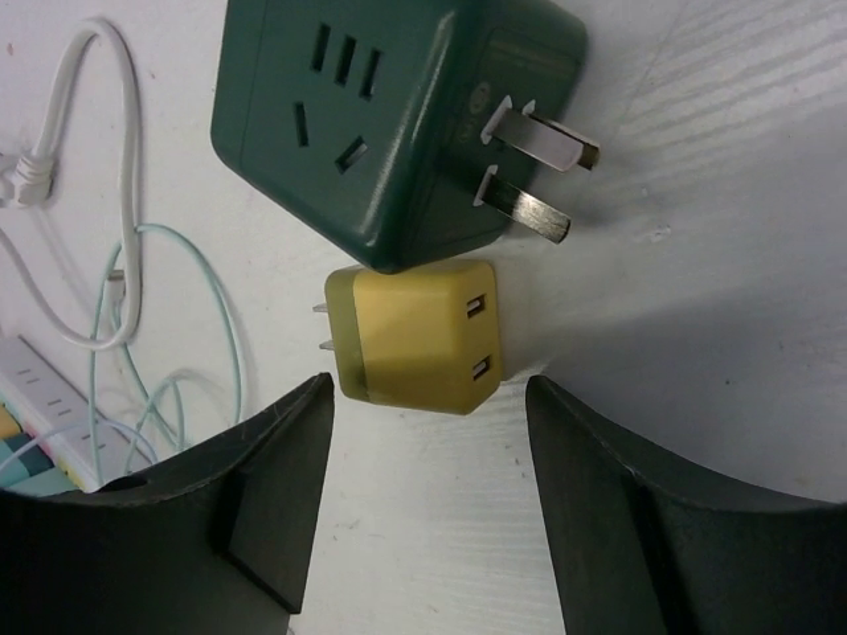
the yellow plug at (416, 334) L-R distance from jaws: 0.003 m to the left
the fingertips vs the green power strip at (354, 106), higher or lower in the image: lower
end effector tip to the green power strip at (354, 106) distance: 0.082 m
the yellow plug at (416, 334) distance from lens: 0.137 m
